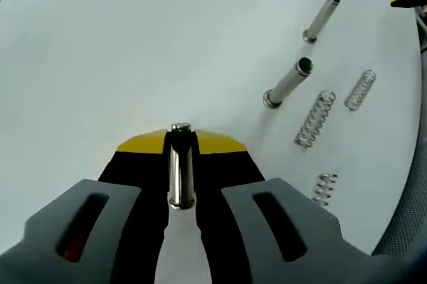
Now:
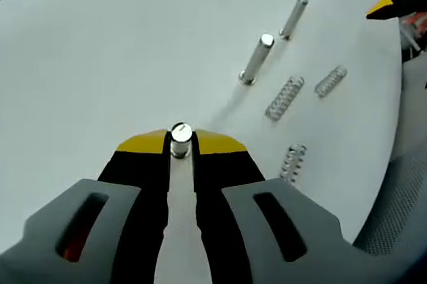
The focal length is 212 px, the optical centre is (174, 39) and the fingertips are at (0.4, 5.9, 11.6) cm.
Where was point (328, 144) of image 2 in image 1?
[358, 164]
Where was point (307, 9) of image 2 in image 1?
[337, 8]
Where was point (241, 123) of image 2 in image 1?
[266, 149]
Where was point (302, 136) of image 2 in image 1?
[333, 160]
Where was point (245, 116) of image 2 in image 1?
[272, 147]
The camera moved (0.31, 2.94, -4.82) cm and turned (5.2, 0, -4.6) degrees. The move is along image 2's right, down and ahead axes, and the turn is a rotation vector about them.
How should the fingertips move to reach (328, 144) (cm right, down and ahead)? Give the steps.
Same point in image 1: (358, 164)
Lens distortion: too large to triangulate
Depth: about 14.4 cm
Right of the camera: about 14.6 cm
Down from the camera: about 10.0 cm
From the fingertips = (right, down, depth) - fingertips = (14.6, 10.0, 14.4) - (0.4, 5.9, 11.6) = (14.2, 4.1, 2.8) cm
Would closing now pinch that exact spot? no
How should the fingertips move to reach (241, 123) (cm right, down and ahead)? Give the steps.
Same point in image 1: (266, 149)
Lens distortion: too large to triangulate
Depth: about 16.6 cm
Right of the camera: about 5.7 cm
Down from the camera: about 7.2 cm
From the fingertips = (right, down, depth) - fingertips = (5.7, 7.2, 16.6) - (0.4, 5.9, 11.6) = (5.3, 1.3, 5.0) cm
Would closing now pinch that exact spot? no
